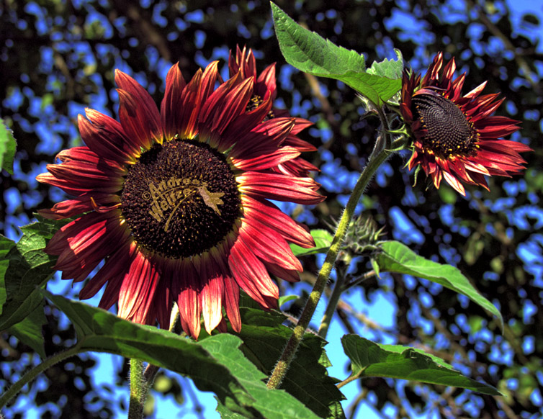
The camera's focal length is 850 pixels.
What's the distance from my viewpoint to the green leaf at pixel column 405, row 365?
Roughly 45.7 centimetres.
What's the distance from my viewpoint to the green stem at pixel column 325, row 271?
Roughly 42.1 centimetres.
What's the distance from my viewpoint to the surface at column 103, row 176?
Roughly 44.6 centimetres.
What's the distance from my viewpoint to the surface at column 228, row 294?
Roughly 44.0 centimetres.
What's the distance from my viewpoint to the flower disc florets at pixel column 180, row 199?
Roughly 45.4 centimetres.
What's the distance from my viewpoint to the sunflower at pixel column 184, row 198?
Roughly 45.4 centimetres.
